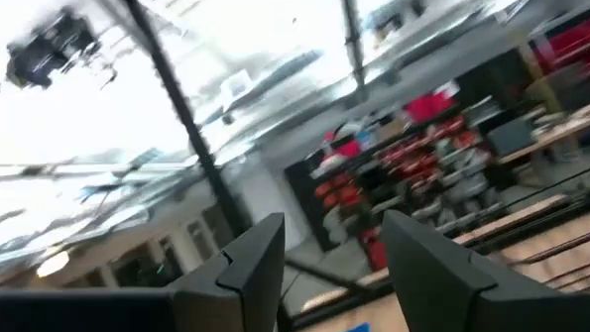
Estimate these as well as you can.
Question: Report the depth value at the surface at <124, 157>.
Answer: Maybe 172.7 in.

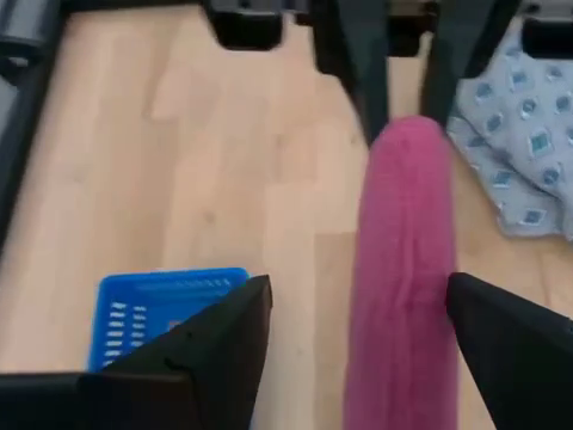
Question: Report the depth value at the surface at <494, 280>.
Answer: Maybe 11.7 in.

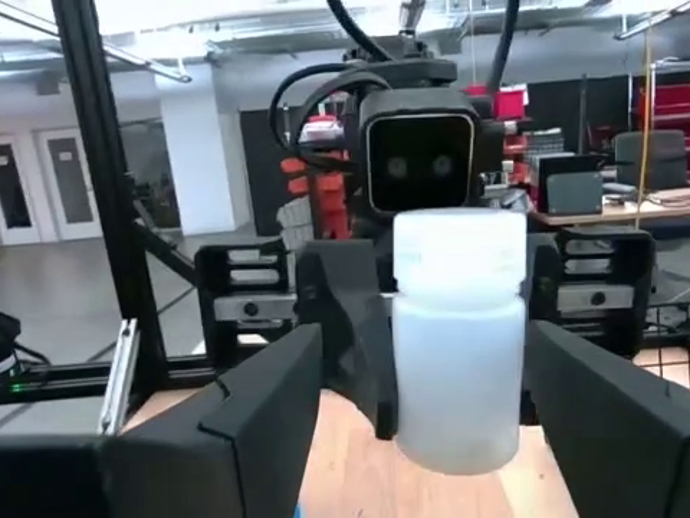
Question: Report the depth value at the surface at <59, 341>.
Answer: Maybe 118.1 in.

